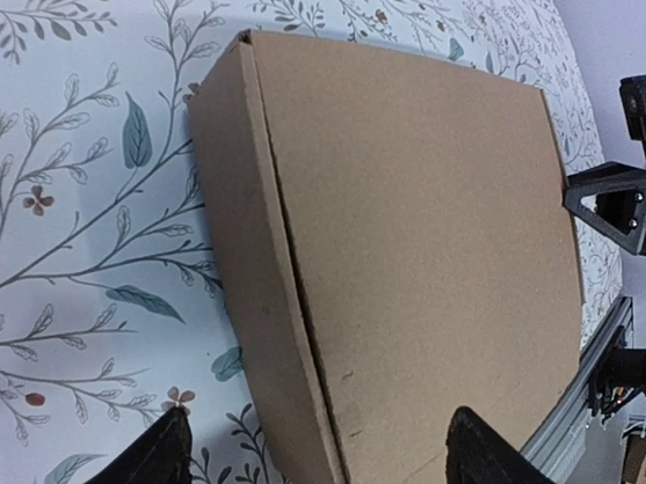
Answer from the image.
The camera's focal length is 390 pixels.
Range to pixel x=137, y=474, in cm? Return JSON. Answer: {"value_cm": 6.9}
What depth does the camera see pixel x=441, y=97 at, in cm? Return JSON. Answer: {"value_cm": 17.9}
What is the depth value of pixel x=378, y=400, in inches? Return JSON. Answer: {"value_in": 5.4}
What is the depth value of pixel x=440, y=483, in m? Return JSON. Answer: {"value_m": 0.154}
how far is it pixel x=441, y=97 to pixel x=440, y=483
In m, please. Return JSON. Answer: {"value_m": 0.184}
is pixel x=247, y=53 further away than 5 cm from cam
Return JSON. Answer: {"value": true}
